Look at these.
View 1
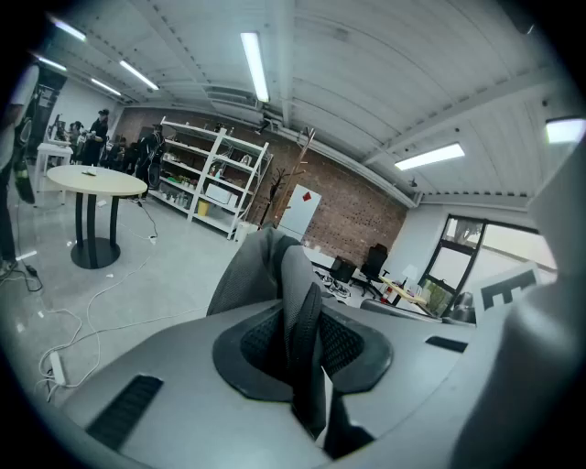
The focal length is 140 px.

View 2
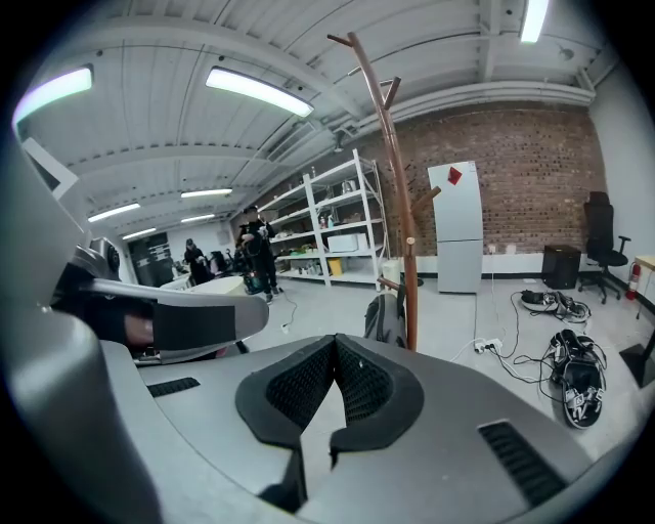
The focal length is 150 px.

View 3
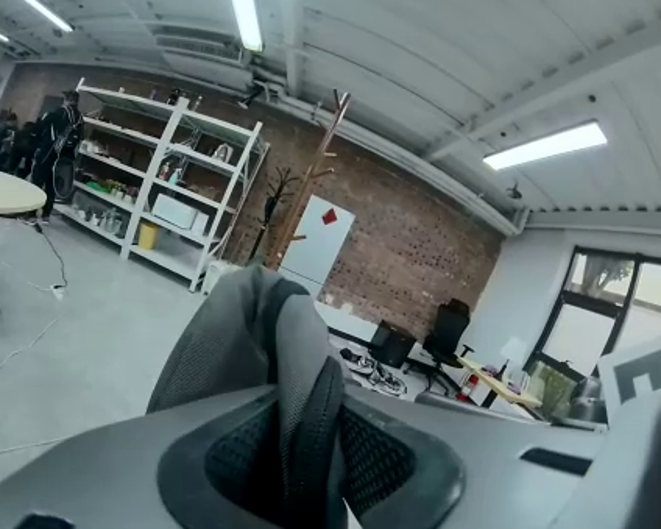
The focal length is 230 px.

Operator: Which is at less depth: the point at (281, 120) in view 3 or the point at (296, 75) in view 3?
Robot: point at (296, 75) in view 3
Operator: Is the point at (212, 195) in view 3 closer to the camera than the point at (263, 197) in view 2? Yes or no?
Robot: yes
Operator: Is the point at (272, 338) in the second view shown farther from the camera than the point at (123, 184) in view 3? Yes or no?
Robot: no
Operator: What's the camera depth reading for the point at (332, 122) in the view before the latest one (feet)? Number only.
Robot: 6.2
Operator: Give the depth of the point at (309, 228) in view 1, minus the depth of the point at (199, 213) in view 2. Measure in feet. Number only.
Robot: -3.8
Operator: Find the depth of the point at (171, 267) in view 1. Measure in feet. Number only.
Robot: 3.7
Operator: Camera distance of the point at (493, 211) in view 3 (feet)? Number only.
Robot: 9.3
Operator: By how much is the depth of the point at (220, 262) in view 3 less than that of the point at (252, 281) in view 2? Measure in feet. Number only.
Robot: 1.6
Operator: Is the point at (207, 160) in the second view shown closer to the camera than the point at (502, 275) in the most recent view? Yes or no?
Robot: yes
